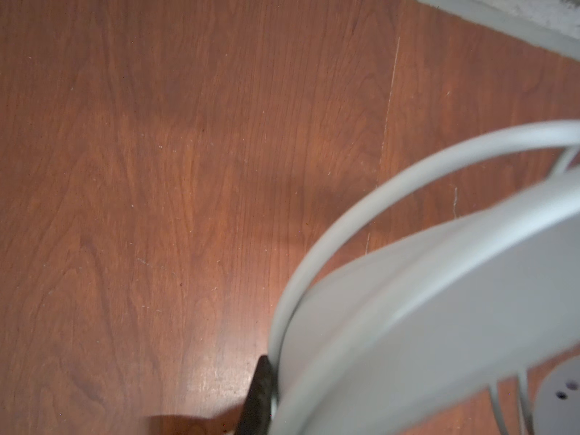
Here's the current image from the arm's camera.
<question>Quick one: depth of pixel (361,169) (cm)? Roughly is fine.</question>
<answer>roughly 24 cm</answer>
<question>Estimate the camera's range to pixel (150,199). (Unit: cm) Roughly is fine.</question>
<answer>roughly 20 cm</answer>
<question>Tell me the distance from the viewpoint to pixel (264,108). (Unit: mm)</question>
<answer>roughly 218 mm</answer>
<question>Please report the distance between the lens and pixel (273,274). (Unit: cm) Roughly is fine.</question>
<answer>roughly 23 cm</answer>
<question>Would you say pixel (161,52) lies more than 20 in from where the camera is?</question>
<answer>no</answer>
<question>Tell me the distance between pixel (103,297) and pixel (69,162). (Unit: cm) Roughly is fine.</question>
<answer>roughly 10 cm</answer>
